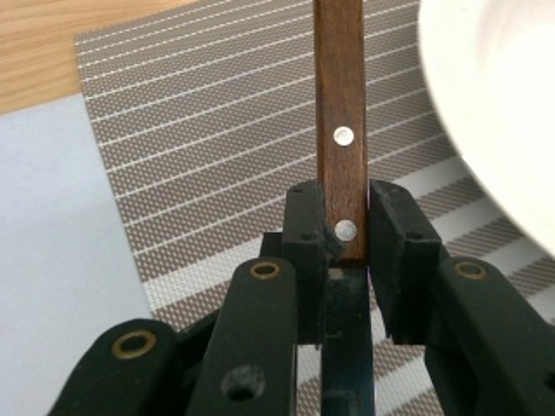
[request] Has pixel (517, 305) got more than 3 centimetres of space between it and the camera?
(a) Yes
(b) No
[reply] (a)
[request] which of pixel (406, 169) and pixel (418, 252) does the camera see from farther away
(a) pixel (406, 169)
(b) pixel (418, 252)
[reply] (a)
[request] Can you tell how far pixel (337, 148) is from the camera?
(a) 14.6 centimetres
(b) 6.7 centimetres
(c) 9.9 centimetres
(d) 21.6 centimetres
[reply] (c)
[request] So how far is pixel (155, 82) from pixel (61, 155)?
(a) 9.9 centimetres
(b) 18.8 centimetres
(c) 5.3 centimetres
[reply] (c)
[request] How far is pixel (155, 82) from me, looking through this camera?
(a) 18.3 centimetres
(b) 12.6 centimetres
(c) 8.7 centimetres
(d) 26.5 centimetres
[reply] (a)
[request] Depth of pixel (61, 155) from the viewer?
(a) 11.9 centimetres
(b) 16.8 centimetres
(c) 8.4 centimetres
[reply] (b)
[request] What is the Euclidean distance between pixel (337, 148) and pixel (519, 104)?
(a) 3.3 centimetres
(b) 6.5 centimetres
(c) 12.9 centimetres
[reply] (c)
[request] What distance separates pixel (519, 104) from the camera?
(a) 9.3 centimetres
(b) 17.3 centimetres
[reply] (b)
